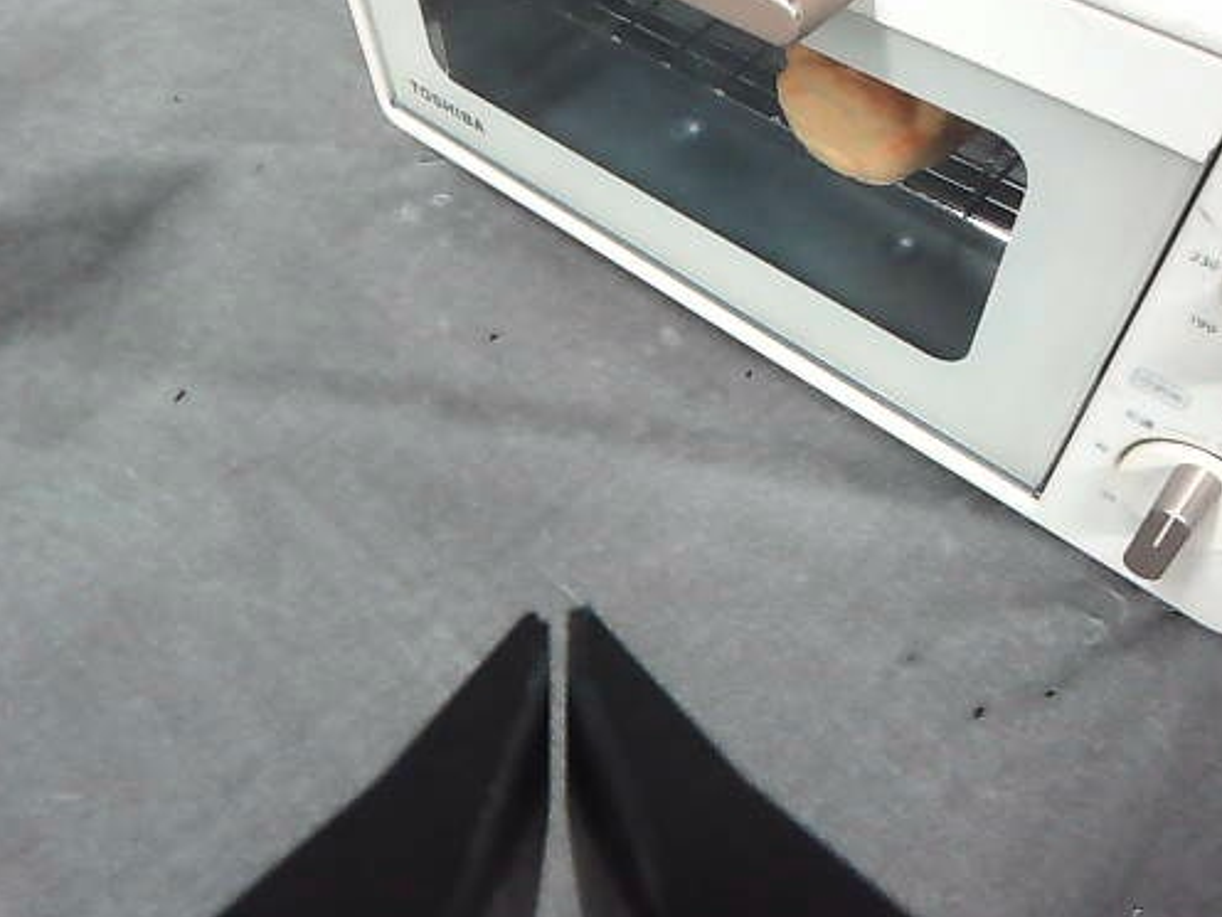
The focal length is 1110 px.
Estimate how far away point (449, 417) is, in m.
0.418
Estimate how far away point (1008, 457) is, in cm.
33.5
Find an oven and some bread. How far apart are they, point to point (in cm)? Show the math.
Oven: at (590, 1), depth ≈ 49.3 cm
Bread: at (873, 131), depth ≈ 29.9 cm
Offset across the image ≈ 12.3 cm
Depth offset = 49.3 − 29.9 = 19.4 cm
Total distance = √(offset across the image² + depth offset²) = √(12.3² + 19.4²) = 23.0 cm
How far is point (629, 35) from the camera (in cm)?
49.7
